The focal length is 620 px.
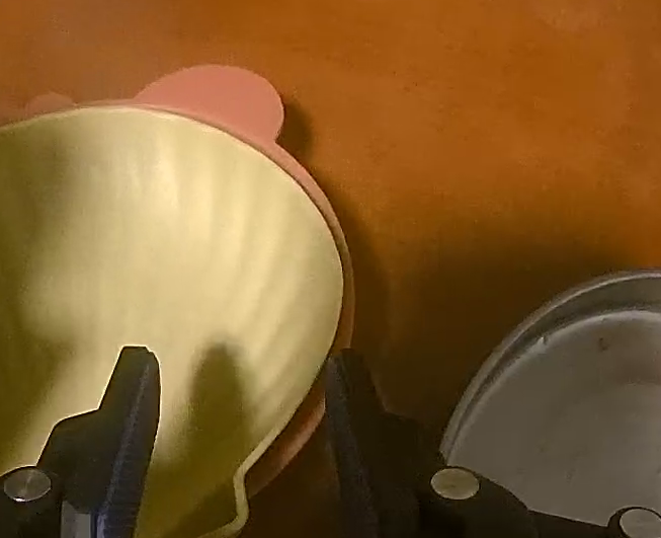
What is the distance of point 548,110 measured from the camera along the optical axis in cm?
21.7

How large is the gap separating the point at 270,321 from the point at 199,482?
4.3 cm

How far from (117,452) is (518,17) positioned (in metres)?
0.23

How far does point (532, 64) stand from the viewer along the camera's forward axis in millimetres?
227

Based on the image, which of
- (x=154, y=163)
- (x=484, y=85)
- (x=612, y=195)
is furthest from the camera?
(x=484, y=85)

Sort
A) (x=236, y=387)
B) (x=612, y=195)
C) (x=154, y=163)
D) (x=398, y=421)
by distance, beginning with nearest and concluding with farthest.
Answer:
(x=398, y=421) → (x=236, y=387) → (x=154, y=163) → (x=612, y=195)

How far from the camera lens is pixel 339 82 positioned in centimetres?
22.1

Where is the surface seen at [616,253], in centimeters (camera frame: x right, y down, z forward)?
(9.5, -0.3, 19.0)

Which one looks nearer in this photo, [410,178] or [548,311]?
[548,311]

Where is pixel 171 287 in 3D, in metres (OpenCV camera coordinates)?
(-0.044, 0.005, 0.169)

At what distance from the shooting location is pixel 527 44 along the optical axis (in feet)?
0.76

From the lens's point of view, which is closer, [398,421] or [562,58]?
[398,421]

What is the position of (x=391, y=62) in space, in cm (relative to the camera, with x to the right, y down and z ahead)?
(2.4, -7.7, 22.6)

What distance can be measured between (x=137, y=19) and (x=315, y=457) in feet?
0.62

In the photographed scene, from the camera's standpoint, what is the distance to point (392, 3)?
0.794 ft

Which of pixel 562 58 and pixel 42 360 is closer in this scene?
pixel 42 360

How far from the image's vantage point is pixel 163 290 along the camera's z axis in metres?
0.17

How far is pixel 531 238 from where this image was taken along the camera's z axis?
193 millimetres

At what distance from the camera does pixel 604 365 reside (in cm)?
16.8

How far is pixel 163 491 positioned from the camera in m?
0.14

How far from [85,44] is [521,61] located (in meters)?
0.18

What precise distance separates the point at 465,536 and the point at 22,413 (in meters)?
0.13

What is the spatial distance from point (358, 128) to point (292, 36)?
5.3 cm
